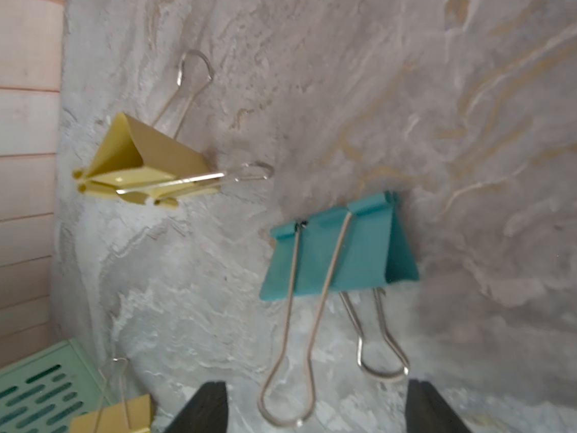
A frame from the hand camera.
Q: Checking: how far is the spot at <302, 321> from my camera right now? (in centimetres)
A: about 14.3 cm
Q: Depth-wise, which is further back, the spot at <265, 9> or the spot at <490, 428>?
A: the spot at <265, 9>
Q: Does the gap between the lens and the spot at <5, 73> exceed 10 cm? Write 1 for yes and 0 for no.
A: 1
